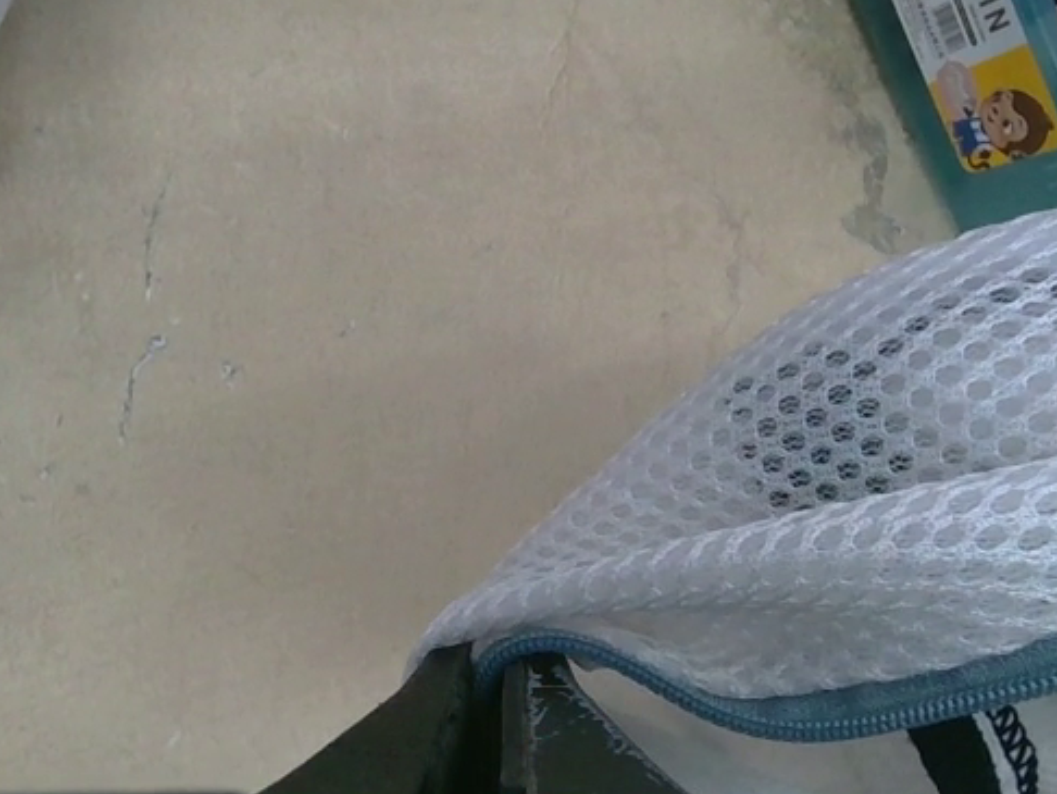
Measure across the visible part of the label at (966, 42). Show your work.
Physical size ≈ 4.2 cm
Endpoints: (918, 62), (1019, 22)
Apparent size = √((1019 − 918)² + (62 − 22)²) = 109 px
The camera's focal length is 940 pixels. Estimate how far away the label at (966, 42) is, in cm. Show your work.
Distance = focal length × physical size ÷ apparent size = 940 × 4.2 ÷ 109 = 36.2 cm
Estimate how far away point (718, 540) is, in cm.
11.5
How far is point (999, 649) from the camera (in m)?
0.109
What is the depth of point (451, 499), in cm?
29.0
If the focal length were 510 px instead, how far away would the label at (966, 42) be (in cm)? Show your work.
Distance = focal length × physical size ÷ apparent size = 510 × 4.2 ÷ 109 = 19.7 cm
